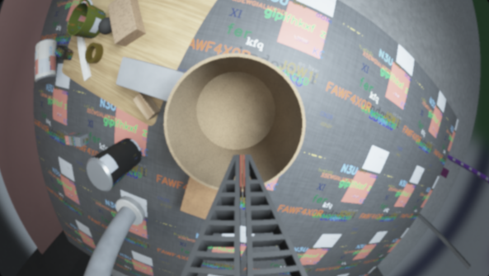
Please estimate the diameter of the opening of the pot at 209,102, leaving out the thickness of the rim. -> About 0.158 m
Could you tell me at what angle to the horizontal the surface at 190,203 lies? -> About 0 degrees
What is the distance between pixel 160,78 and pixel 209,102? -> About 0.103 m
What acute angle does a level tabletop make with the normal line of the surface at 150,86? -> About 90 degrees
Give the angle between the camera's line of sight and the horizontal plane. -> About 73 degrees
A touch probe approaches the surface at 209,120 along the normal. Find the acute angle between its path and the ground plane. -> About 90 degrees
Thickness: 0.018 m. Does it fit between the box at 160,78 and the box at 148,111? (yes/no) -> No
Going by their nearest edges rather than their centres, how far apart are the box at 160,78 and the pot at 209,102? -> About 0.009 m
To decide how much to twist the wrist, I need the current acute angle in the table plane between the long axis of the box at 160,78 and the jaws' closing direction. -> About 21 degrees
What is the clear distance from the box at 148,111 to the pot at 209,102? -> About 0.069 m
